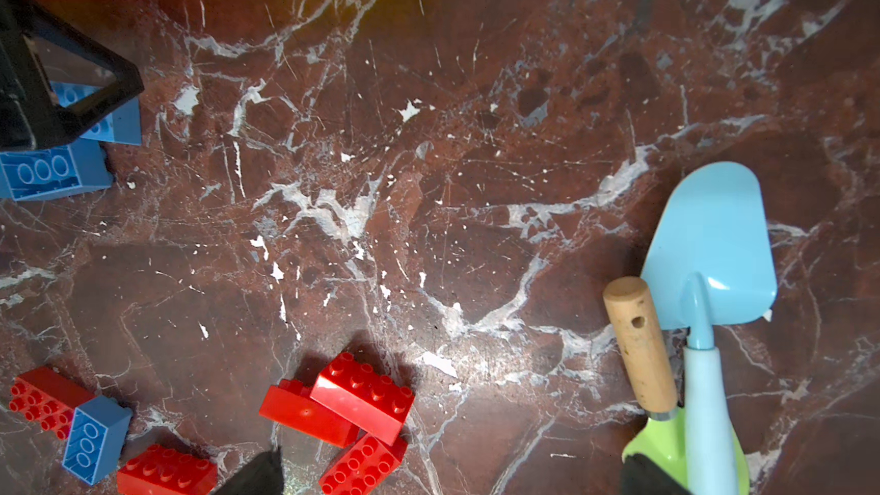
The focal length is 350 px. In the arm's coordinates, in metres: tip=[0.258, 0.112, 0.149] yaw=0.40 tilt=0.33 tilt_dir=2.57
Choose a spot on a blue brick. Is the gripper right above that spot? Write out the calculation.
Blue brick: pixel (100, 425)
Going straight down, the gripper lands at: (482, 308)
Offset right in the image ≈ -0.315 m
Offset up in the image ≈ -0.105 m
Image right, in the arm's axes = (cos(yaw), sin(yaw)) = (cos(0.40), sin(0.40)) = (0.921, 0.389)
Image up, in the arm's axes = (-sin(yaw), cos(yaw)) = (-0.389, 0.921)
Move = offset right · image right + offset up · image up = -0.315 · (0.921, 0.389) + (-0.105) · (-0.389, 0.921) = (-0.249, -0.219) m
Goal = tip + move = (0.258, 0.112) + (-0.249, -0.219) = (0.009, -0.107) m
Distance to move = √((-0.249)² + (-0.219)²) = 0.332 m
Lined up (within 0.02 m)? 0.332 ≥ 0.02, so no
